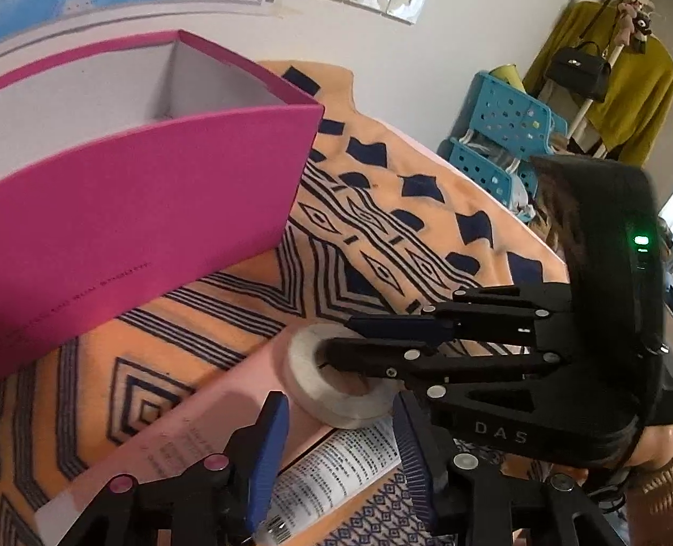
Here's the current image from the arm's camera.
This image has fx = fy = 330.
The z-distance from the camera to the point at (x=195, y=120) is 11.3cm.
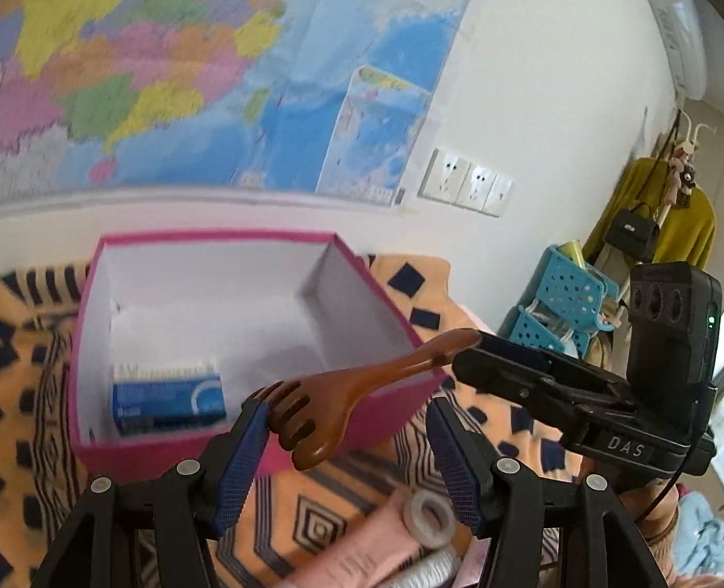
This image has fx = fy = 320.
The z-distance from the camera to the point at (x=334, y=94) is 33.6cm.
